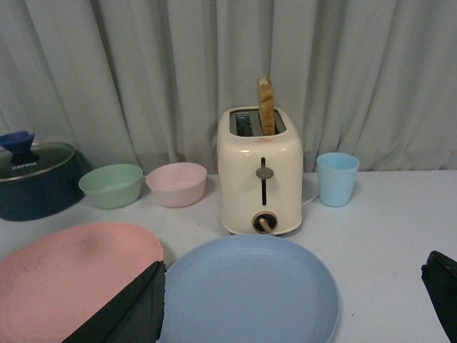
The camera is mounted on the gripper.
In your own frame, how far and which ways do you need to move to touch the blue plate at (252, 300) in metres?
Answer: 0.013 meters left, 0.257 meters down and 0.209 meters forward
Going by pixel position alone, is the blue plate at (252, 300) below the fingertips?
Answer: yes
